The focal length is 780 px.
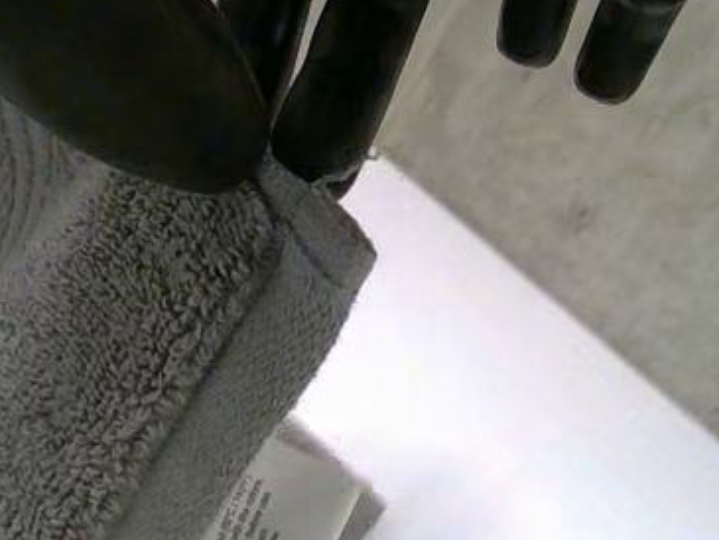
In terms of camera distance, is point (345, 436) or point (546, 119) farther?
point (546, 119)

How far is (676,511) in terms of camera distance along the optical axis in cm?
56.0

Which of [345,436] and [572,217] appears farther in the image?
[572,217]

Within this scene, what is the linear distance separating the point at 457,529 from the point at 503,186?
356 millimetres

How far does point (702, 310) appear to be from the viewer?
648 millimetres

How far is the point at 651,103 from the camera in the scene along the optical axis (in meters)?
0.645

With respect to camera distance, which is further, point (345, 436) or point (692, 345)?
point (692, 345)

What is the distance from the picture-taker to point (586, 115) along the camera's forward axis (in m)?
0.674

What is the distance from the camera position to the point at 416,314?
0.596 metres

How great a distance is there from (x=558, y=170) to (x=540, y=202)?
0.105 ft

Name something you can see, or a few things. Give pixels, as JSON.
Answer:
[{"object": "towel", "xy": [16, 452]}]

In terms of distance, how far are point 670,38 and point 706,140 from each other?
3.38 inches

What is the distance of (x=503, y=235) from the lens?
0.730 m

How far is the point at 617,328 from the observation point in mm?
687

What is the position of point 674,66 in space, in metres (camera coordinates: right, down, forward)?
(0.249, -0.162, 0.631)

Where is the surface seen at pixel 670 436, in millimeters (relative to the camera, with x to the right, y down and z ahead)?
(243, 131, 626)

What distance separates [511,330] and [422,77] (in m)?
0.266

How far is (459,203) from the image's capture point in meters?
0.749
